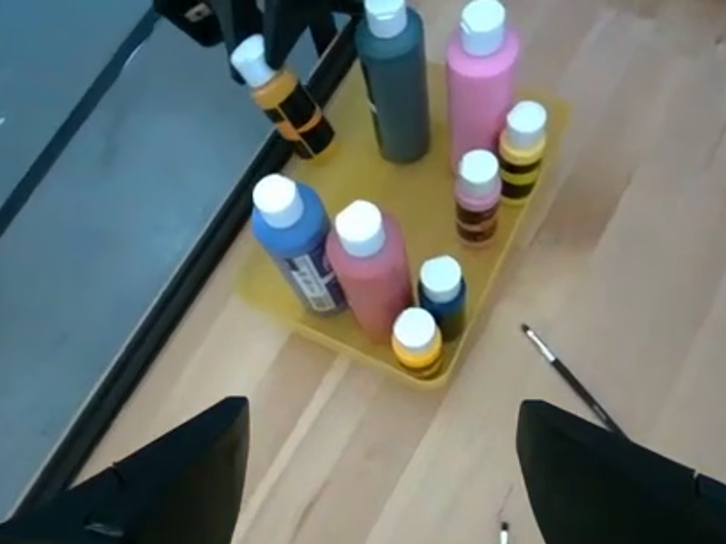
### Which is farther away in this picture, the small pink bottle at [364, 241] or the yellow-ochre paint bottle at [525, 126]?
yellow-ochre paint bottle

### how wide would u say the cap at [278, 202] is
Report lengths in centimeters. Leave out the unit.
3.3

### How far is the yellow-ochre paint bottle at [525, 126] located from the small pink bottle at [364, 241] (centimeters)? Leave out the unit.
16.7

